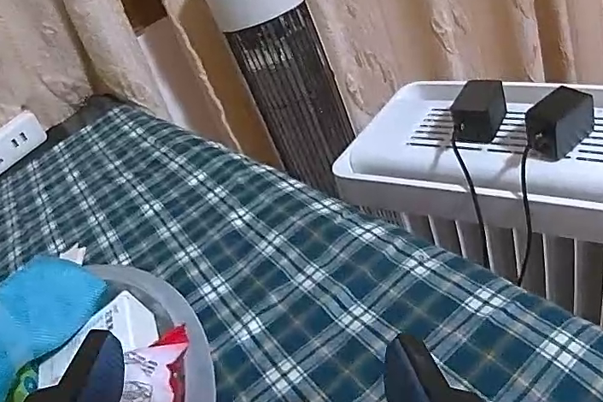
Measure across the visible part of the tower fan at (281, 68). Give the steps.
Actual size ≈ 11.1 cm
Edges: (246, 83), (325, 51)
Size in pixels = √((325 − 246)² + (83 − 51)²) = 85 px
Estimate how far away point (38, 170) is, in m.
0.563
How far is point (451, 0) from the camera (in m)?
0.803
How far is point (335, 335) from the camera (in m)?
0.212
